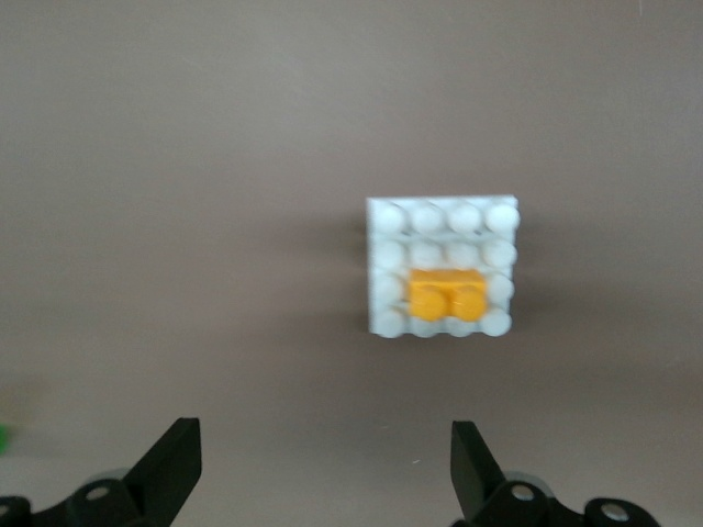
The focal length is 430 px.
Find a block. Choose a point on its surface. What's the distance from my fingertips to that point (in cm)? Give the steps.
Where the fingertips would meet: at (328, 429), depth ~ 16.4 cm
Block: at (447, 295), depth ~ 35.6 cm
Forward = object depth - fingertip depth = 35.6 - 16.4 = 19.2 cm
Right of the fingertips ~ 8.8 cm
Down from the fingertips ~ -3.9 cm
Total distance = sqrt(forward**2 + right**2 + down**2) = sqrt(19.2**2 + 8.8**2 + (-3.9)**2) = 21.5 cm
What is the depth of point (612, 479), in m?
0.462
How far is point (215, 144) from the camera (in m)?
0.369
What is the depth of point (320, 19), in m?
0.341
